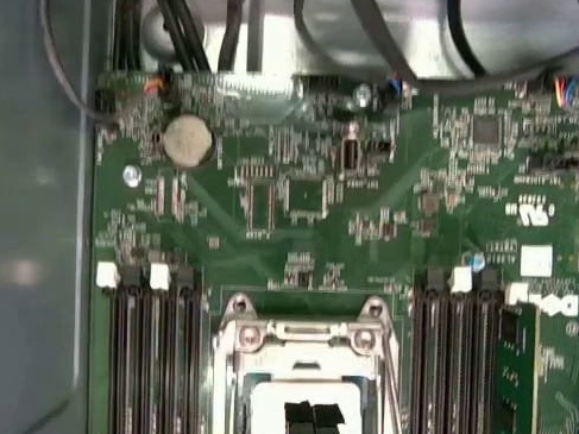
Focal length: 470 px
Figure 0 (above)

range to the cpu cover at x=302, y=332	187 millimetres
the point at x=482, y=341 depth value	188 millimetres
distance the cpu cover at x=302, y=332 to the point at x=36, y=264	101 millimetres
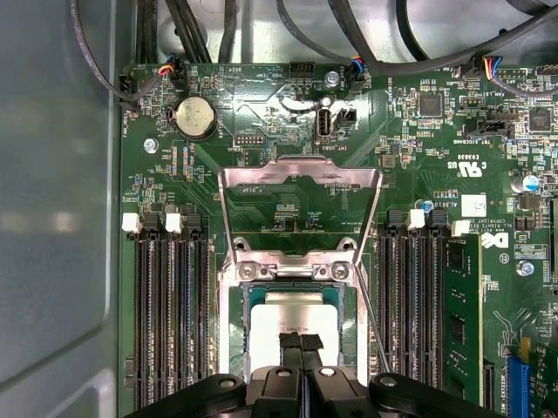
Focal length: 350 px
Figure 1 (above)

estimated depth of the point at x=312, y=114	180 millimetres
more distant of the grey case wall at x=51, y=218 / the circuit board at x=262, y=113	The circuit board
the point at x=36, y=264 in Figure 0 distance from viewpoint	158 millimetres
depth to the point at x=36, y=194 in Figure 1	121 millimetres
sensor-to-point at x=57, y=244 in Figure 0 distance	173 millimetres
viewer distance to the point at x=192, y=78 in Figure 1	181 millimetres
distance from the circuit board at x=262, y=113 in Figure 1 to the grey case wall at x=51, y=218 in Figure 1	107 millimetres
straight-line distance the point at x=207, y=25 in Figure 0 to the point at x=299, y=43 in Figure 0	43 millimetres
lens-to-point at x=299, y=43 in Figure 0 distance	212 millimetres
